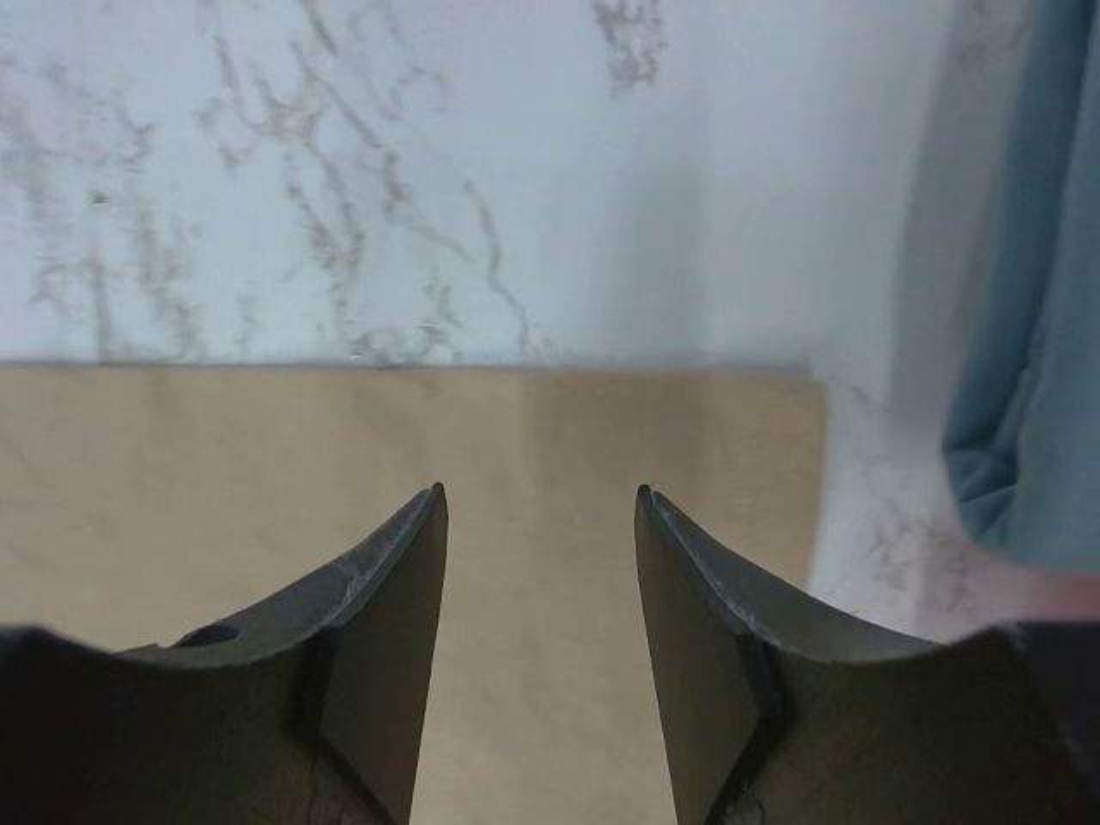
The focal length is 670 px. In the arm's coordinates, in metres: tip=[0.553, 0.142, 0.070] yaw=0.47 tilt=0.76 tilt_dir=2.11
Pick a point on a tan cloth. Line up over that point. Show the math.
Tan cloth: pixel (169, 497)
Spot straight below the gripper: (550, 467)
Error right in the picture: about -0.117 m
Error up in the picture: about -0.010 m
Picture right, in the arm's axes = (cos(yaw), sin(yaw)) = (cos(0.47), sin(0.47)) = (0.892, 0.453)
Picture up, in the arm's axes = (-sin(yaw), cos(yaw)) = (-0.453, 0.892)
Move = error right * picture right + error up * picture up = -0.117 * (0.892, 0.453) + (-0.010) * (-0.453, 0.892) = (-0.100, -0.062) m
Goal = tip + move = (0.553, 0.142) + (-0.100, -0.062) = (0.453, 0.080) m
Distance to move = sqrt((-0.100)^2 + (-0.062)^2) = 0.118 m
Already lined up (within 0.02 m)? 0.118 >= 0.02, so no
